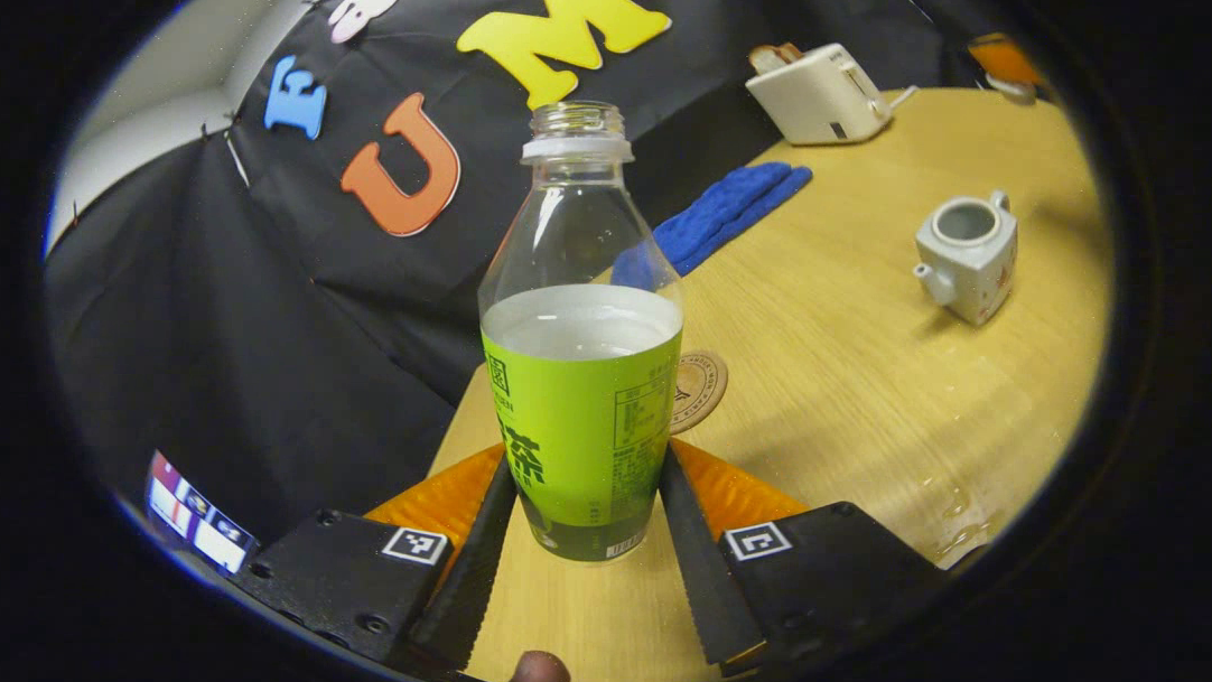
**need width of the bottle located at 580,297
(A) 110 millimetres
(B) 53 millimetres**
B

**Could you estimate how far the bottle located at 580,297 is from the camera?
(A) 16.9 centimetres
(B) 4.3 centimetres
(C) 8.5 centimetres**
C

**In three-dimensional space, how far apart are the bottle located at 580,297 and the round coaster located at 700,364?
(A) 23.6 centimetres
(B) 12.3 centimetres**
A

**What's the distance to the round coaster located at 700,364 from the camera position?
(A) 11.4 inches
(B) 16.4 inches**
A

